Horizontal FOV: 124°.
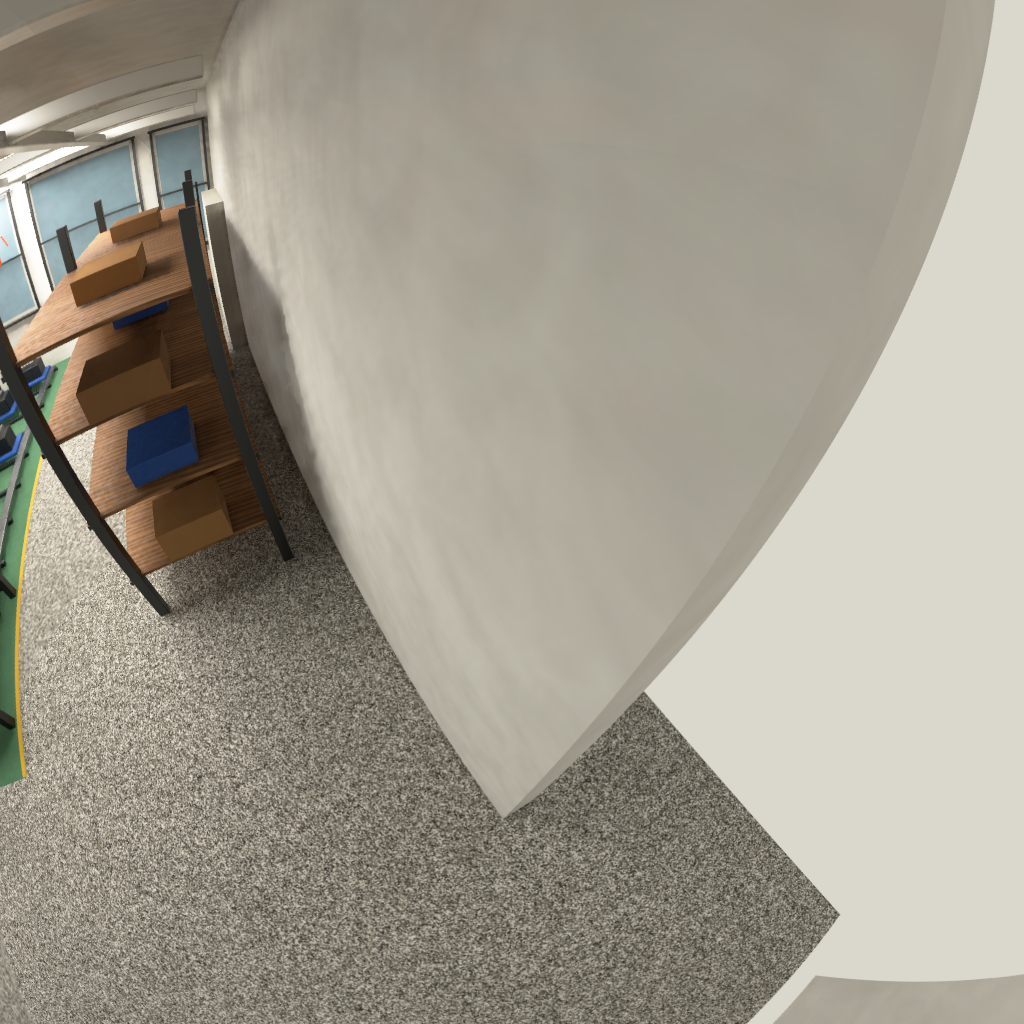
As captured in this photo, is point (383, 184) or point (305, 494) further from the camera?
point (305, 494)

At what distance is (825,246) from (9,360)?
129.34 inches

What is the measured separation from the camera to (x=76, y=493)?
2.19m

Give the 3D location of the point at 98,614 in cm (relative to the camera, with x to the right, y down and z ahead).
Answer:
(-388.1, 96.2, 316.2)

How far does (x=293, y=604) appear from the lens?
3.61 m

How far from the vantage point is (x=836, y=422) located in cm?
48.1

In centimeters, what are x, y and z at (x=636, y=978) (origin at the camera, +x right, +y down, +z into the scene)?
(80.6, 302.1, 191.3)

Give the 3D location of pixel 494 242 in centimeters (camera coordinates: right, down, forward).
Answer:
(-2.5, -38.9, 60.6)

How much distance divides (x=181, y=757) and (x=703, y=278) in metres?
3.98

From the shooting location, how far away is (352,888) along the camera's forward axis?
2.23 metres

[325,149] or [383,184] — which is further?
[325,149]

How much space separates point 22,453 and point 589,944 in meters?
8.73

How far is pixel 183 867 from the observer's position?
2.03 m

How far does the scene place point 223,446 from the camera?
9.947 ft

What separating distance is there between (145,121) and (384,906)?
9.89 metres

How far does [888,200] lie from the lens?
206 millimetres

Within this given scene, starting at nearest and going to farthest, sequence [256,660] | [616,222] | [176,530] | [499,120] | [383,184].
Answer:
[616,222], [499,120], [383,184], [176,530], [256,660]

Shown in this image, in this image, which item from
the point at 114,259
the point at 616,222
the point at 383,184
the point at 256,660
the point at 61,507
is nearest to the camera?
the point at 616,222

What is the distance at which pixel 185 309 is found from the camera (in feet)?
10.30

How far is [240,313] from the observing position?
5.98 meters

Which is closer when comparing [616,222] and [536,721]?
[616,222]

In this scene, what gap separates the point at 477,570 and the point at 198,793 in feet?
10.23

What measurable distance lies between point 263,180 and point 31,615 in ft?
15.35
